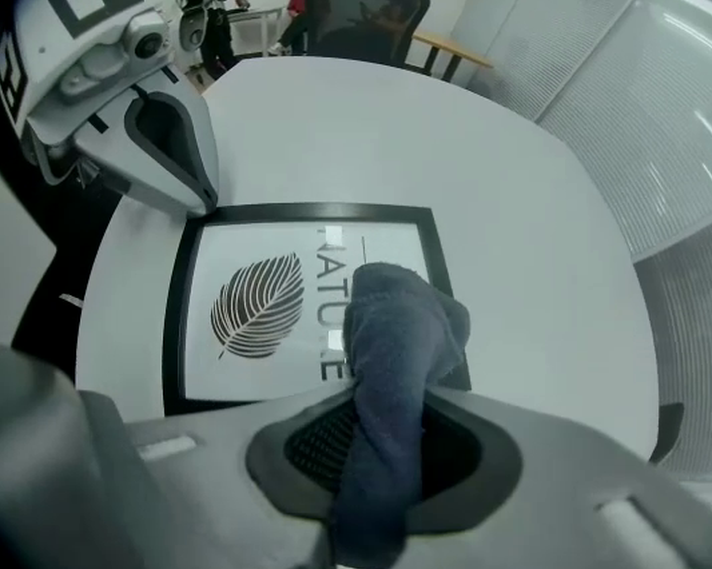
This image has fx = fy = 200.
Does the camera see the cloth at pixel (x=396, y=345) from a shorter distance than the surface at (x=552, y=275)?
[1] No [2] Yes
2
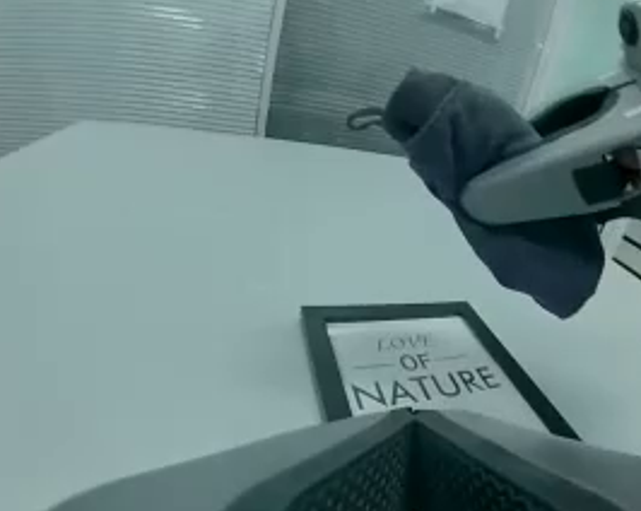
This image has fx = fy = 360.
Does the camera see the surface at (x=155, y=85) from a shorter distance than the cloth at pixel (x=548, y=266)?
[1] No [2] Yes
1
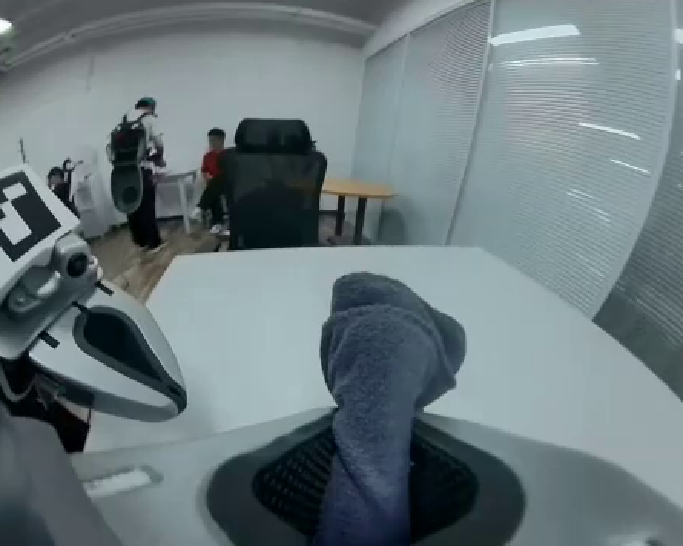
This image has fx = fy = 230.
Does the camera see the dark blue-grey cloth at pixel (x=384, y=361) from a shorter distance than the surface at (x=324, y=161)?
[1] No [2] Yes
2
